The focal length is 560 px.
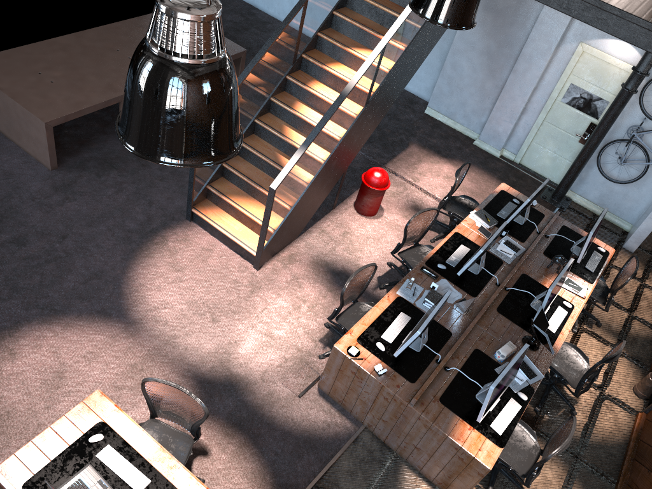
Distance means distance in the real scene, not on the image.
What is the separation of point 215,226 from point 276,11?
271 inches

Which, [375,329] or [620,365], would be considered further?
[620,365]

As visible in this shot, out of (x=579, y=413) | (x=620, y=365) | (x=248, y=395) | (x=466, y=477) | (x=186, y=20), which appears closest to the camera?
(x=186, y=20)

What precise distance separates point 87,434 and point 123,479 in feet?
1.52

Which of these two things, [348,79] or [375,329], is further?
[348,79]

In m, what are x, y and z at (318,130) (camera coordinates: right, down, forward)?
(-0.09, -1.22, 6.05)

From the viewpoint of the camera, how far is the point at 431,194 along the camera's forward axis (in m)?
8.73

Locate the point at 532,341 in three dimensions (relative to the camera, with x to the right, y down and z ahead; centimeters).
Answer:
(216, 102, 591)

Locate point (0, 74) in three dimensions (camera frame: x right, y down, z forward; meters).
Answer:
(-4.14, -2.16, 7.19)

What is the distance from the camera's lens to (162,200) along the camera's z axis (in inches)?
288

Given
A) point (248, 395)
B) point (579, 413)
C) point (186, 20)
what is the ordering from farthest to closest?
point (579, 413)
point (248, 395)
point (186, 20)

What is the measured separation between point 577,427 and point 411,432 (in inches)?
88.5

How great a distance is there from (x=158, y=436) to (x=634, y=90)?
7.62m

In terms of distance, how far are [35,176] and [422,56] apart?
5182 mm

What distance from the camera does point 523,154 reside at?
987 cm

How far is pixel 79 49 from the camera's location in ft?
26.4

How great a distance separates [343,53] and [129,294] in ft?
12.8

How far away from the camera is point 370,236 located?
7.73 meters

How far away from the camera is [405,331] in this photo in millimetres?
5689

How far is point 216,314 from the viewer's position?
20.4ft

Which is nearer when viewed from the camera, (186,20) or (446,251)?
(186,20)

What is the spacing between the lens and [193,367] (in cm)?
570

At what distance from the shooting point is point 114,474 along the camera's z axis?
13.5 feet
